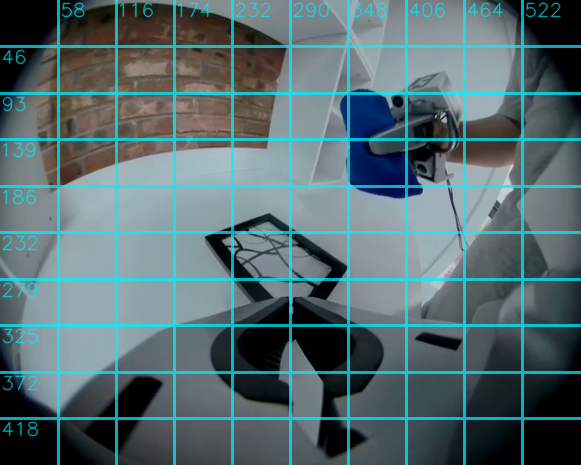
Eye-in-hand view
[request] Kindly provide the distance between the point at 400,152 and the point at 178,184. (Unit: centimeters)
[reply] 44.5
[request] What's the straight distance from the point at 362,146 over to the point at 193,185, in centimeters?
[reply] 36.7
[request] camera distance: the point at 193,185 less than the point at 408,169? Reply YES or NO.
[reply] NO
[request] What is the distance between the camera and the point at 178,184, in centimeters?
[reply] 28.7
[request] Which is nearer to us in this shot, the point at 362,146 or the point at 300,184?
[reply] point at 362,146
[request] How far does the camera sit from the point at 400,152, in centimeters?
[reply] 10.3
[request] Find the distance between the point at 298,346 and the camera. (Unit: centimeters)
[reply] 10.9
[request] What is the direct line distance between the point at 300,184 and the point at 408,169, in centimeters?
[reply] 35.0
